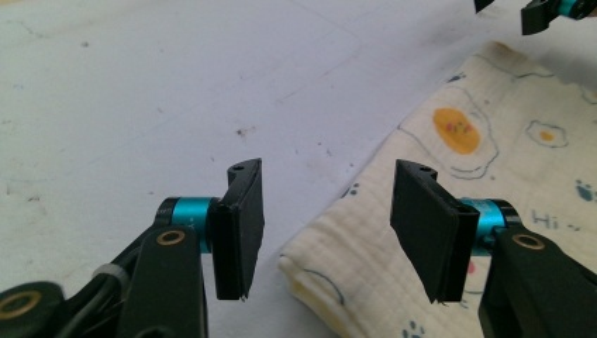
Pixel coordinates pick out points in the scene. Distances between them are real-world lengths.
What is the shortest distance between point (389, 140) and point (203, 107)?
0.126 m

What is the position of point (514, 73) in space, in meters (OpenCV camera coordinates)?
(0.181, -0.079, 0.252)

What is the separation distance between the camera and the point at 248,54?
0.259 m

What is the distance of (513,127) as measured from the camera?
219mm

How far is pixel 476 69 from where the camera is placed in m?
0.247

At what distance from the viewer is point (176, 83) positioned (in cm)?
22.3

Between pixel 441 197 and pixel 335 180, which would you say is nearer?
pixel 441 197

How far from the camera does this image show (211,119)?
205 millimetres

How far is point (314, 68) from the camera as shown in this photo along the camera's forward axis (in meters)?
0.257

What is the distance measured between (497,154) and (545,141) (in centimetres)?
4.6

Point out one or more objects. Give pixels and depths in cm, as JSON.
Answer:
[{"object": "cloth", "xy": [373, 224], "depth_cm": 14.5}]

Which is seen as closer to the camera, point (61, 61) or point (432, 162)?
point (432, 162)

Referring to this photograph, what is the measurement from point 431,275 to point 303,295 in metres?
0.066

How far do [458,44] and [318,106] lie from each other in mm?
191

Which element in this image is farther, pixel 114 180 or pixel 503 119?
pixel 503 119

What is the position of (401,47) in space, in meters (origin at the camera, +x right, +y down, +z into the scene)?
(0.103, -0.119, 0.300)

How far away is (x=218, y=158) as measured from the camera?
18.4 centimetres

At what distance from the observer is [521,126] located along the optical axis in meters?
0.221
